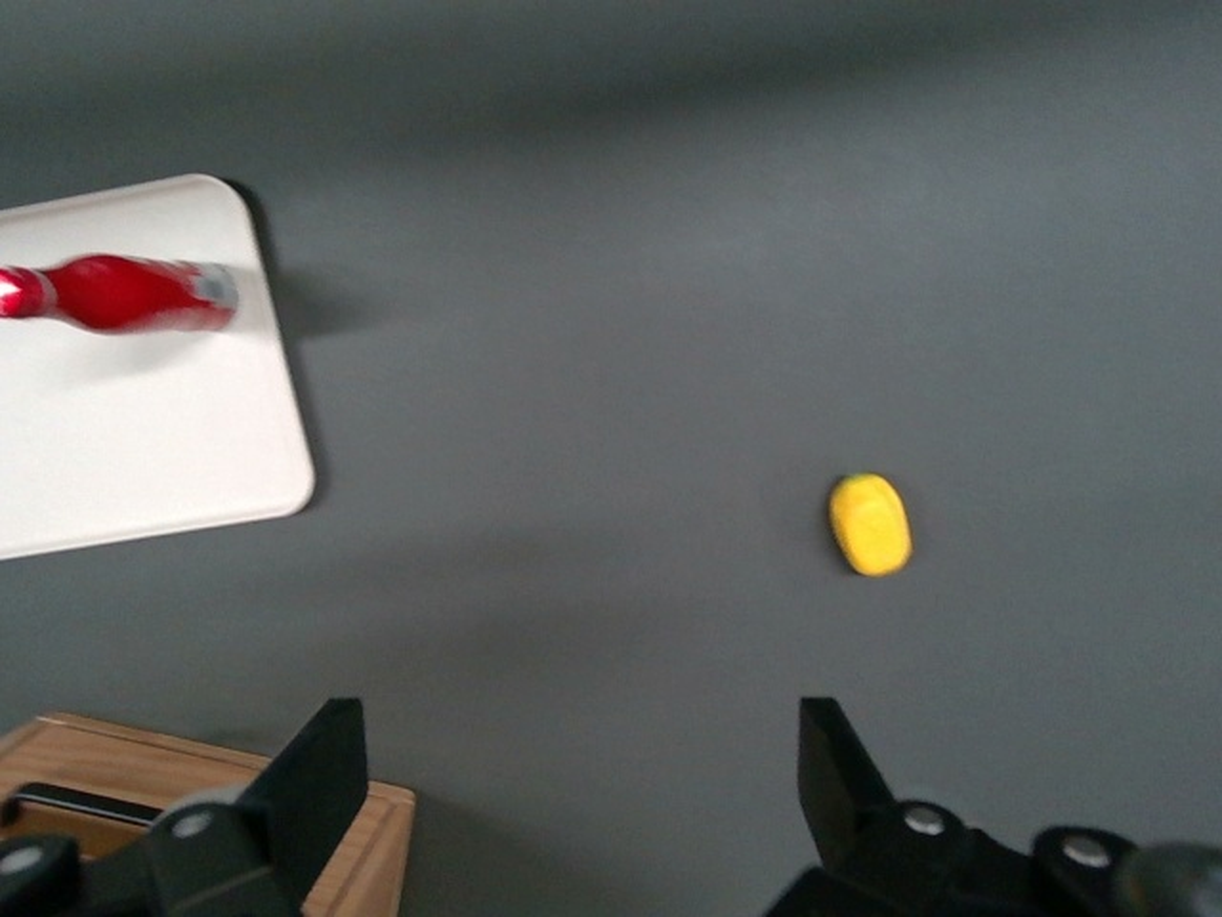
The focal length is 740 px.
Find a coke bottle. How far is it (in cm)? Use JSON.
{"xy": [117, 295], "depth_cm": 44.4}
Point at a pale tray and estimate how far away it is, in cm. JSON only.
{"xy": [153, 430], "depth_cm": 58.6}
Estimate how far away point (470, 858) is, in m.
0.655
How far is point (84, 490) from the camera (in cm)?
59.8
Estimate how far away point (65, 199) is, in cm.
55.2
